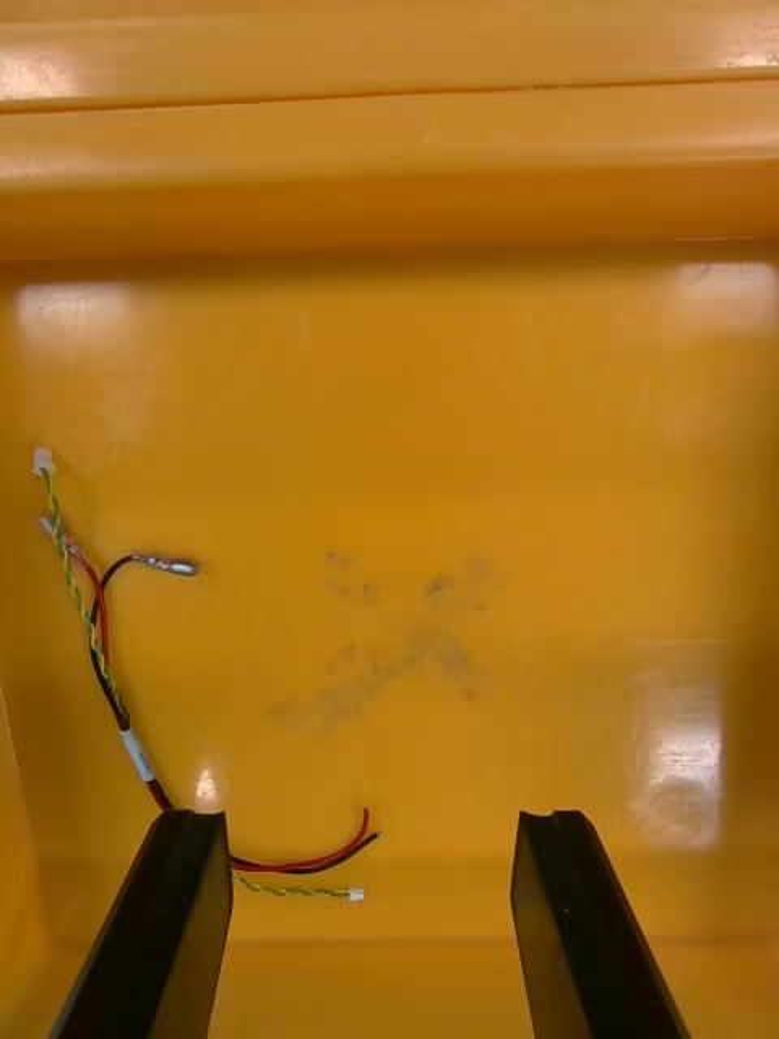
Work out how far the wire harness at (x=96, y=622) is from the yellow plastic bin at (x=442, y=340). 0.154 m
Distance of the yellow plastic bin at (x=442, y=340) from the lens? 0.200 m
